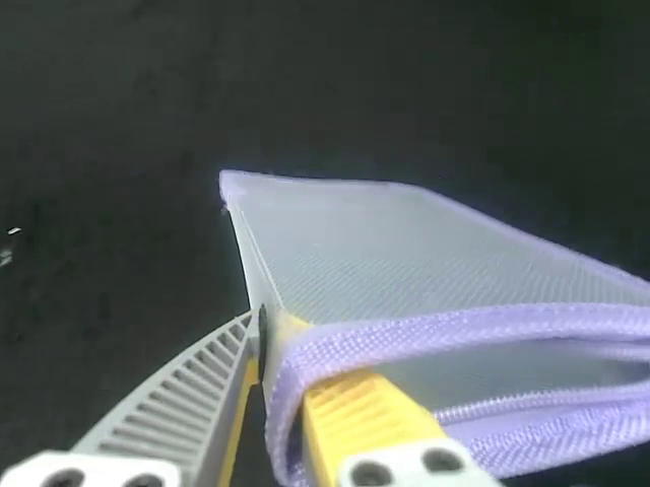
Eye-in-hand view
From where the picture was taken, the point at 538,146 is about 13 inches away.
The point at 16,337 has a depth from the camera of 11 inches.
The point at 142,139 appears at a camera distance of 12 inches.
The point at 253,164 lies at a distance from the point at 49,50 of about 6 inches.
The point at 253,164 has a depth from the camera of 12 inches.
The real-world distance between the point at 568,80 and the point at 538,146 is approximately 2 inches.
